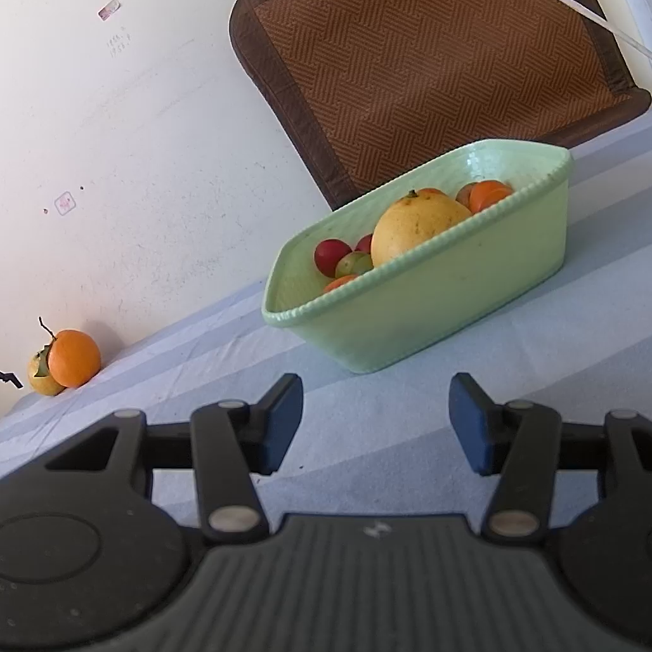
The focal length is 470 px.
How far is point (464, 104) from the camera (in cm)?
48.6
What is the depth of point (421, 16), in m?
0.45
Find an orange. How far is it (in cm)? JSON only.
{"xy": [75, 361], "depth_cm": 54.1}
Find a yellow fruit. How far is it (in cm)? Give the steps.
Pixel: (414, 218)
Edges: (372, 241), (450, 198)
Span in pixels = √((450 - 372)² + (241 - 198)²) = 89 px
True span ≈ 4.8 cm
Depth = focal length · true span / span in pixels = 470 · 4.8 / 89 = 25.3 cm
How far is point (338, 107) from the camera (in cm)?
48.6
